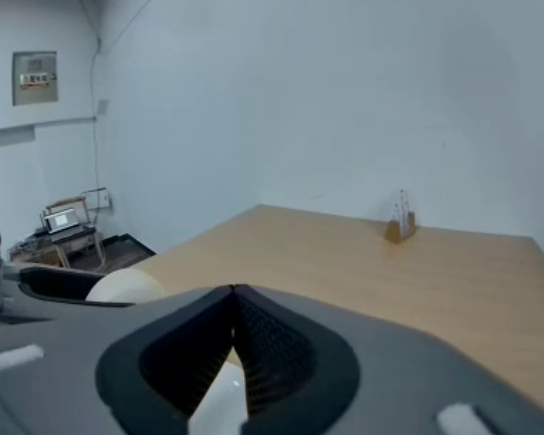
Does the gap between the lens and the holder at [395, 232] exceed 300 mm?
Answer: yes
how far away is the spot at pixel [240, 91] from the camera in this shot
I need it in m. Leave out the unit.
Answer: 0.749
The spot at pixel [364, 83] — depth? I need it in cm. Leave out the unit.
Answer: 53.9
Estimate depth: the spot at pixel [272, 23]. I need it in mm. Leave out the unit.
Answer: 578
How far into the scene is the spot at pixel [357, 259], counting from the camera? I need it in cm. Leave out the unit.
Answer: 50.0
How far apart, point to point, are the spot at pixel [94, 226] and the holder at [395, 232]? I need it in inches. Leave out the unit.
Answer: 77.2
